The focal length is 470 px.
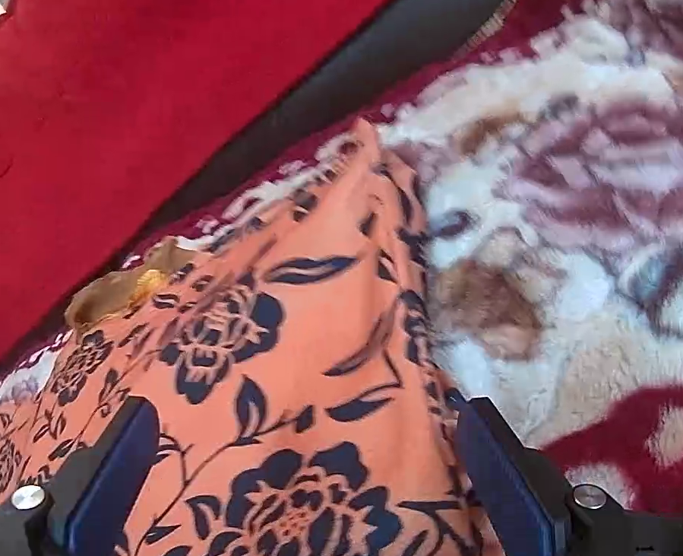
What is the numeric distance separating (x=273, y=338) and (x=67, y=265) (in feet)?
1.85

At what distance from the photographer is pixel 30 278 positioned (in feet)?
2.11

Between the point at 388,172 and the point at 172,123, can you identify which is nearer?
the point at 388,172

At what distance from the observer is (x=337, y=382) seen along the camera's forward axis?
0.554 ft

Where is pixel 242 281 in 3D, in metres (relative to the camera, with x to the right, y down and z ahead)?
(-0.051, 0.002, 0.239)

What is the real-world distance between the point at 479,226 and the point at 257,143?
360mm

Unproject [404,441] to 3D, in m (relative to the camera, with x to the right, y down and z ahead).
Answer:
(0.020, 0.049, 0.135)

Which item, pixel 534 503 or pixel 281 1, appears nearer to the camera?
pixel 534 503

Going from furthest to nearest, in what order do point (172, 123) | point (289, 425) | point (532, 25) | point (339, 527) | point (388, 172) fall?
point (172, 123)
point (532, 25)
point (388, 172)
point (289, 425)
point (339, 527)

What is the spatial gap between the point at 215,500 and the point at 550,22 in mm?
435

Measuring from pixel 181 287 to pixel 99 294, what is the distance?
0.14m

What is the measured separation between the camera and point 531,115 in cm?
26.5

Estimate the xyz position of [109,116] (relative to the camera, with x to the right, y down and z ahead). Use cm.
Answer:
(-31.2, -21.9, 54.9)

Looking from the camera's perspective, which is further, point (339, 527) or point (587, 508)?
point (339, 527)

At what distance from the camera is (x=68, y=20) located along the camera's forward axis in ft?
1.71

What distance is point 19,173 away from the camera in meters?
0.60

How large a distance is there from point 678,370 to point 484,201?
0.14 meters

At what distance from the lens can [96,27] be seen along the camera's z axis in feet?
1.69

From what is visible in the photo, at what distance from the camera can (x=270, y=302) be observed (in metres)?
0.22

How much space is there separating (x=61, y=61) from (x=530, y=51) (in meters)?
0.62

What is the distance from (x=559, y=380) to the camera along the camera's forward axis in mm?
150

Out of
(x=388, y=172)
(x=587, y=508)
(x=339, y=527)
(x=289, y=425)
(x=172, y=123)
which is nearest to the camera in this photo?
(x=587, y=508)

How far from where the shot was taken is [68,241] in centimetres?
60.9
